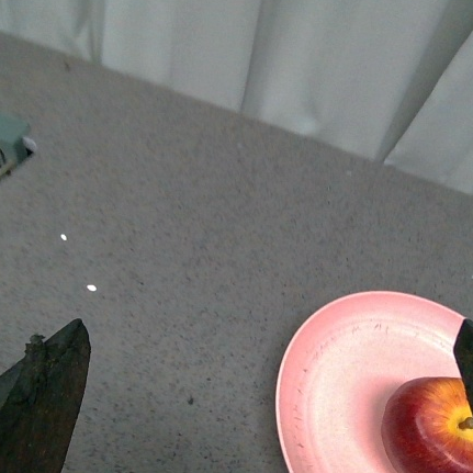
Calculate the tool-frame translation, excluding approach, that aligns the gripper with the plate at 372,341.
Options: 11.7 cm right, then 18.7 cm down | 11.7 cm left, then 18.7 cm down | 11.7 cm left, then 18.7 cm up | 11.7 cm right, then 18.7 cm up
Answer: 11.7 cm right, then 18.7 cm down
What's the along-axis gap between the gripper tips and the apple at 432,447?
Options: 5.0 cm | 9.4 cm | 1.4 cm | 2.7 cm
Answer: 9.4 cm
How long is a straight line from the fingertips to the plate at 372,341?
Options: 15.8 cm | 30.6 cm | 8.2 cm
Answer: 30.6 cm
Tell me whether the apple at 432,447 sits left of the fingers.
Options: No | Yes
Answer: No
